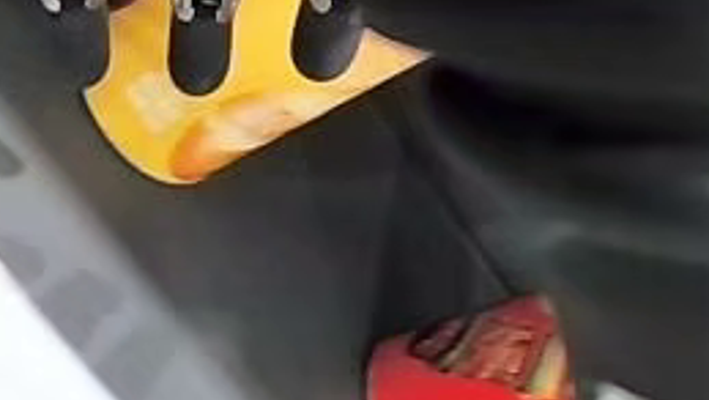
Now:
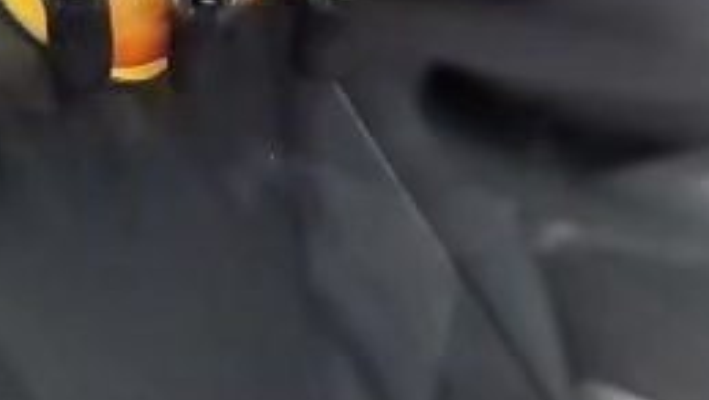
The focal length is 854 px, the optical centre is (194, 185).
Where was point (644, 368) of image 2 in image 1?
on the gripper
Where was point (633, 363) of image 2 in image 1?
on the gripper
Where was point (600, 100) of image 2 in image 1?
on the gripper
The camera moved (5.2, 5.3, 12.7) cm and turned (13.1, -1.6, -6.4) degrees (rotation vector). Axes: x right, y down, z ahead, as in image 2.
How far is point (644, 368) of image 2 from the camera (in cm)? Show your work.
Same point in image 1: it moves with the camera, so can't triangulate
Estimated depth ≈ 7.4 cm
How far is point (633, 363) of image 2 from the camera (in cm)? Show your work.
Same point in image 1: it moves with the camera, so can't triangulate
Estimated depth ≈ 7.4 cm
